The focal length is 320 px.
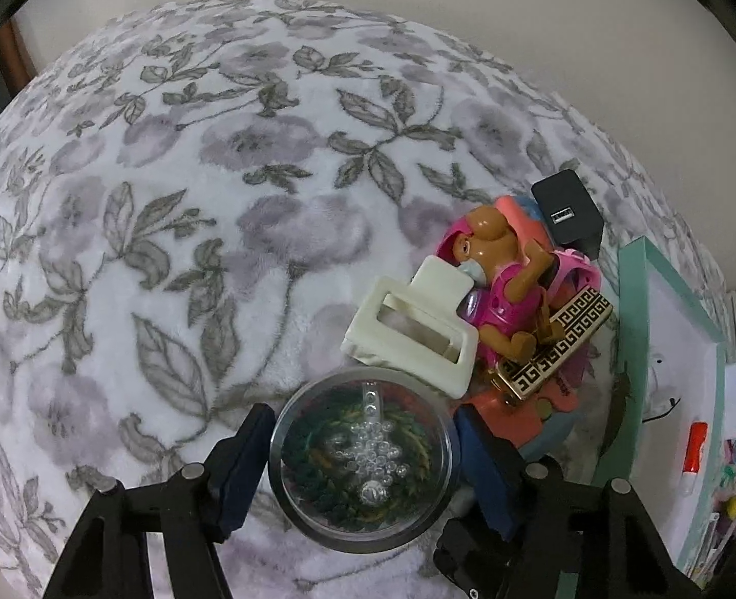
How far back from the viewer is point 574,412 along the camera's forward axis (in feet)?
0.396

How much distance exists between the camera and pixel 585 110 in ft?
0.930

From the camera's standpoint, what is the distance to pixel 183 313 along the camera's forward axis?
13.0 centimetres

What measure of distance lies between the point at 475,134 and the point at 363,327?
183 millimetres

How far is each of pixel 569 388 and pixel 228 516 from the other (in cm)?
15.2

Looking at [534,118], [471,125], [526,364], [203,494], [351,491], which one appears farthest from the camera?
[534,118]

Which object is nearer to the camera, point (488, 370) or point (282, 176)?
point (488, 370)

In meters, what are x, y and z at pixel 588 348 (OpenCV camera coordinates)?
(0.144, 0.029, 0.166)

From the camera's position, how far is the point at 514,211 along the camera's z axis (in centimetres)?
15.8

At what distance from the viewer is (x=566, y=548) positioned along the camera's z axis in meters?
0.040

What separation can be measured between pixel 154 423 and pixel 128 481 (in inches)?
1.42

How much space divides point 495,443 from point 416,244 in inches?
4.25

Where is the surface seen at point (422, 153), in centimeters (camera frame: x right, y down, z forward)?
(3.5, -9.5, 18.6)

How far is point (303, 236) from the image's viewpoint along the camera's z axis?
6.02 inches

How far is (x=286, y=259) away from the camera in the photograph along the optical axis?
0.484 feet

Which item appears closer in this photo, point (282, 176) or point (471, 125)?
point (282, 176)

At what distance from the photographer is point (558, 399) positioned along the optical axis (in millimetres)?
124

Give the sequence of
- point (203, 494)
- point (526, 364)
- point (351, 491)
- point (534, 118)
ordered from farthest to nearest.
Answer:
point (534, 118)
point (526, 364)
point (351, 491)
point (203, 494)

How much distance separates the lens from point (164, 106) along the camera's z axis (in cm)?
17.0

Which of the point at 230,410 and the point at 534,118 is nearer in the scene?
the point at 230,410

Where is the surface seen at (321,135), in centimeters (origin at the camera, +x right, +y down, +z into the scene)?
(-2.8, -10.4, 17.8)

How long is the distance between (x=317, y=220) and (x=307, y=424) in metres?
0.101

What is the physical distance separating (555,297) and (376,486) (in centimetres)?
12.3
